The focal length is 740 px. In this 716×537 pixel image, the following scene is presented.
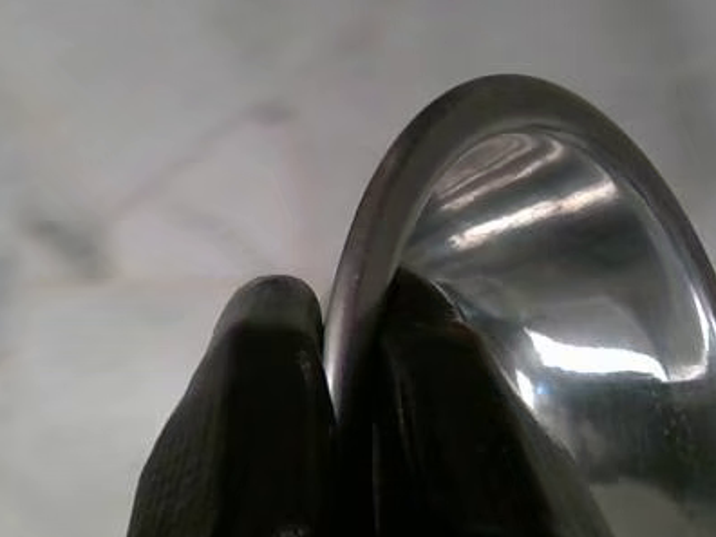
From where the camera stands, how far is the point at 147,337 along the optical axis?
74.8cm

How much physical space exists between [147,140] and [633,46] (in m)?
0.537

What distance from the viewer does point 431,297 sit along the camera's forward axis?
0.082 meters

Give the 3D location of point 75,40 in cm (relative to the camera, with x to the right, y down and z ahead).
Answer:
(-30.5, -24.6, 75.2)

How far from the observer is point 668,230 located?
0.505ft

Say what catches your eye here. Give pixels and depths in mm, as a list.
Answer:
- shiny steel bowl (599, 342): 156 mm

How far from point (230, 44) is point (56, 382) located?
40.6cm

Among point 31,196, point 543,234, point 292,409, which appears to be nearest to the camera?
point 292,409

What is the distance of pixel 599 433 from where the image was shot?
0.158 m

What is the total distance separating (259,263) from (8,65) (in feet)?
1.154

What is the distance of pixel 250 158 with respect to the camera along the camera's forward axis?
0.756 metres

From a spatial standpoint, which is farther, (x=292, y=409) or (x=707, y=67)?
(x=707, y=67)

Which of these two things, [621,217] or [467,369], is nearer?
[467,369]

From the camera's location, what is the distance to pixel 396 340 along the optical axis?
0.245 ft

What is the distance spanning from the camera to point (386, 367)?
0.073 meters

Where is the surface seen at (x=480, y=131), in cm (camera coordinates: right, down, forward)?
(2.0, -2.2, 12.1)

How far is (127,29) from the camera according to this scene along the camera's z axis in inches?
29.68
